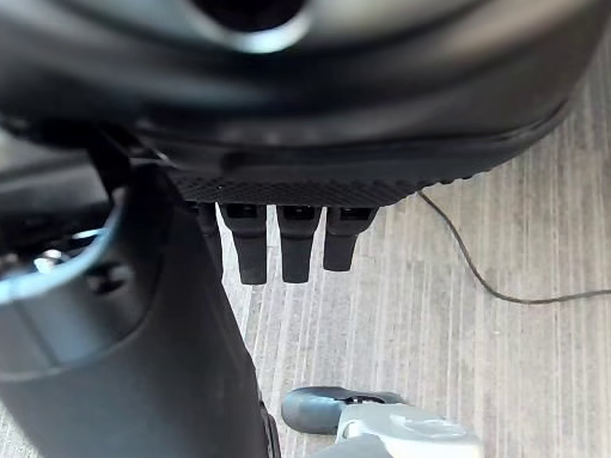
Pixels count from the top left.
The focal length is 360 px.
deeper object, the surface at (585,122) vs the surface at (304,352): surface at (585,122)
farther item, the surface at (209,273) vs the surface at (238,78): surface at (209,273)
the surface at (591,202) camera distance (millimetres): 655
line length the surface at (503,388) to the surface at (585,122) (millimetres): 508
the surface at (503,388) camera distance (millimetres): 577
